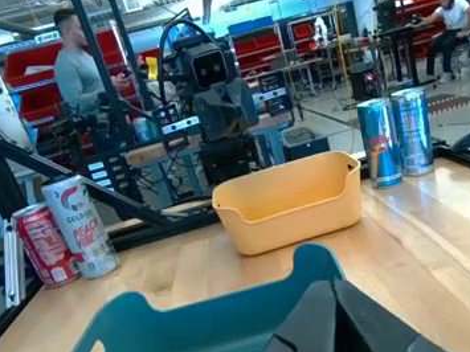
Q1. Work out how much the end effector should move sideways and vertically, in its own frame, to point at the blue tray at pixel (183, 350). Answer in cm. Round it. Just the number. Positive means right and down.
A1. -12, 19

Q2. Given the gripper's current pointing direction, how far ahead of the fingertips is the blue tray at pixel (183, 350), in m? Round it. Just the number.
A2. 0.25

